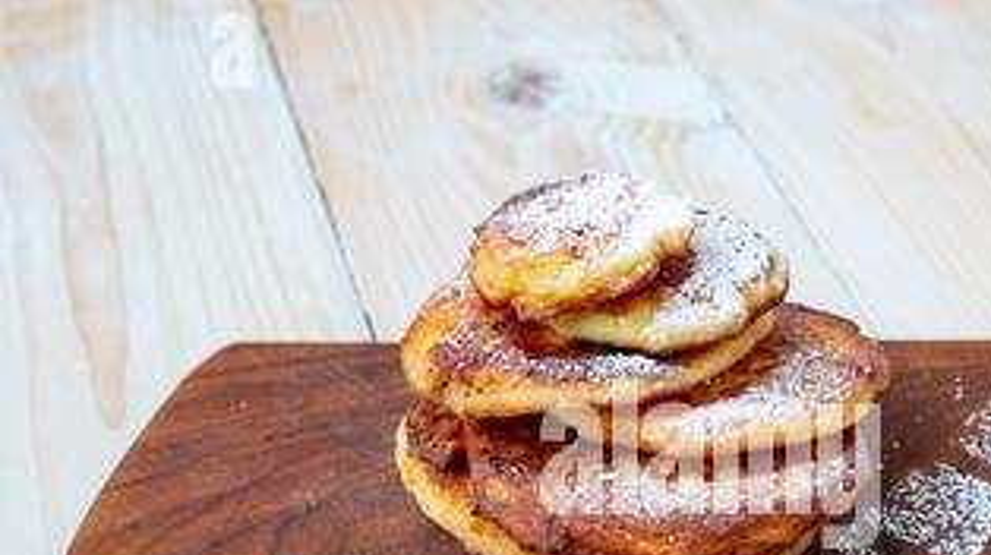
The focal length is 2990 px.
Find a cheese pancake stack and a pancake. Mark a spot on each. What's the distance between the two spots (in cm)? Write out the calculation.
Cheese pancake stack: at (629, 402), depth ≈ 76.1 cm
Pancake: at (629, 493), depth ≈ 76.1 cm
Gap across the image ≈ 2.3 cm
Depth gap = 76.1 - 76.1 = 0.0 cm
Total distance = √(gap across the image² + depth gap²) = √(2.3² + 0.0²) = 2.3 cm
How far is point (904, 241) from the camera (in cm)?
99.6
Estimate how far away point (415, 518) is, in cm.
80.6
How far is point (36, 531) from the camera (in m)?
0.834
